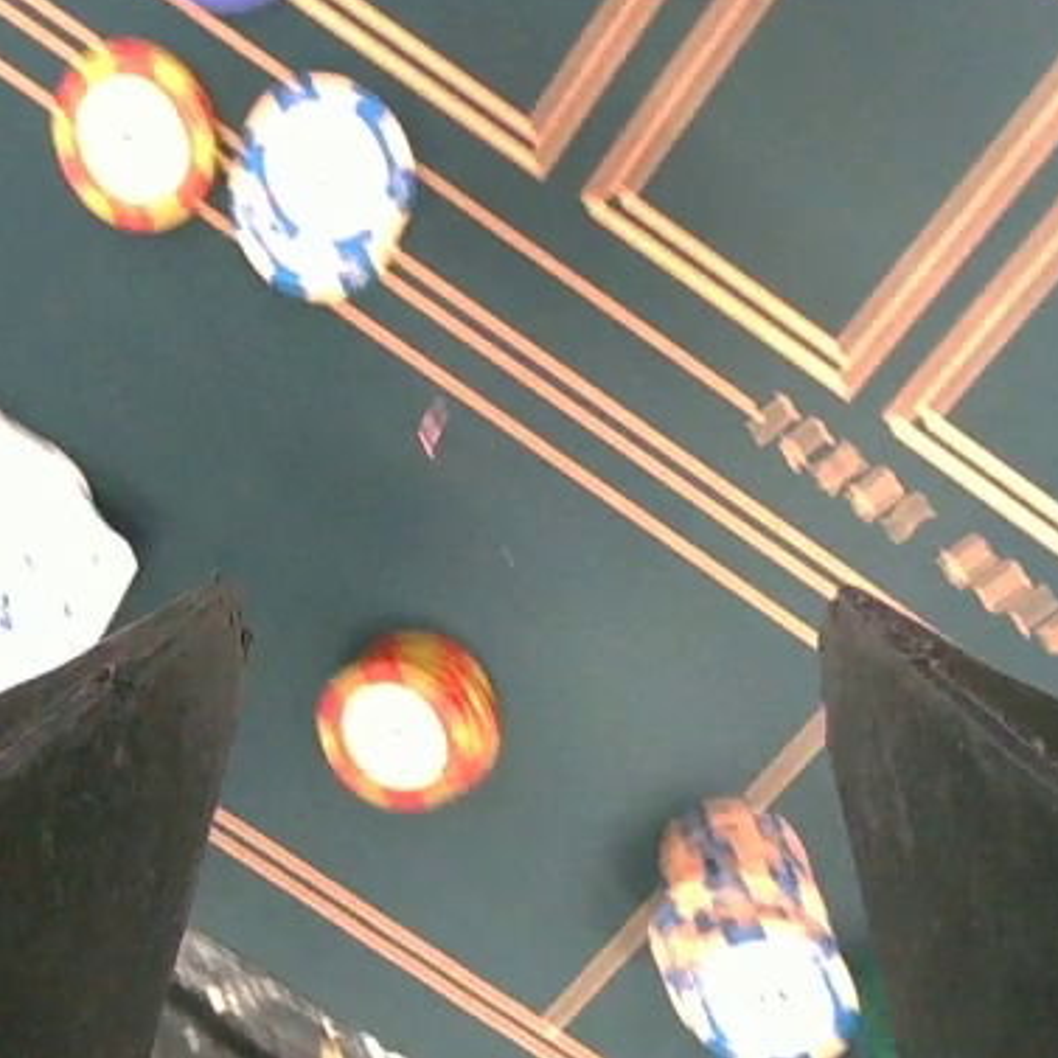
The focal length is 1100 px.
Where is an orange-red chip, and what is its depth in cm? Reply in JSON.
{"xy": [133, 124], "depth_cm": 26.2}
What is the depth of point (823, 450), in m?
0.27
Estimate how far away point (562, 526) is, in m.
0.29
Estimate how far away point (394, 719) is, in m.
0.29
